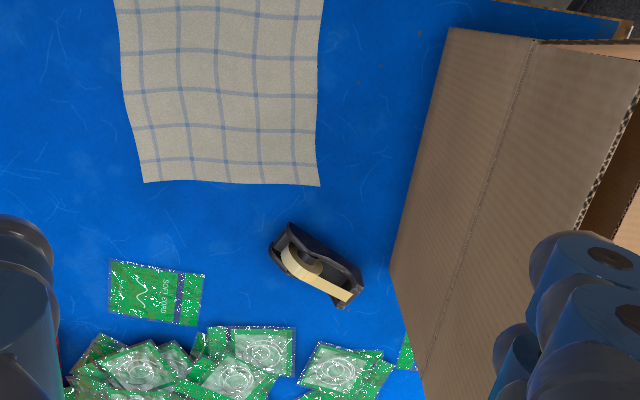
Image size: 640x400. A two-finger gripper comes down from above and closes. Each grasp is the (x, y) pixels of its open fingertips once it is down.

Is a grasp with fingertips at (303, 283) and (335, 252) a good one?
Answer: Yes

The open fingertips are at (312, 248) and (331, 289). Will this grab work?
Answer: No

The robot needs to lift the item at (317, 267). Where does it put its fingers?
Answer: [[300, 283], [334, 247]]

